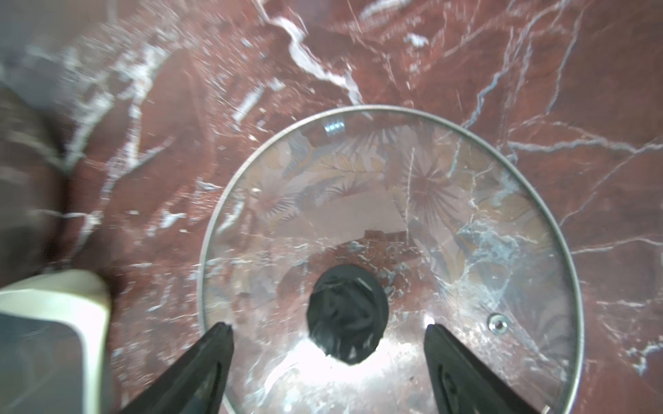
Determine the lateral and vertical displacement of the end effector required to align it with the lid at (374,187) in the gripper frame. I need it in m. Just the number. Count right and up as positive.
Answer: (0.032, 0.025)
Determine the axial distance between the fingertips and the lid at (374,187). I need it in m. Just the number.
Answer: 0.088
